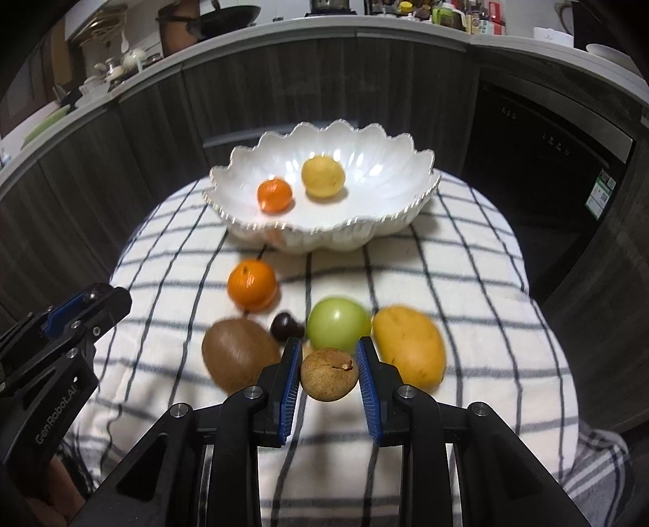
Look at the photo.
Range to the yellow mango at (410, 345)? 16.3cm
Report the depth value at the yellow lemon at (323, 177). 28.6cm
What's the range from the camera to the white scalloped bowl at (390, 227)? 22.6cm
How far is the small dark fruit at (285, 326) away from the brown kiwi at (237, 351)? 4.8cm
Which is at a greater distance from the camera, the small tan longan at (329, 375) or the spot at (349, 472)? The spot at (349, 472)
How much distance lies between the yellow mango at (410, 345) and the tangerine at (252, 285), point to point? 13.7cm
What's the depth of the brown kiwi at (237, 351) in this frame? 15.5cm
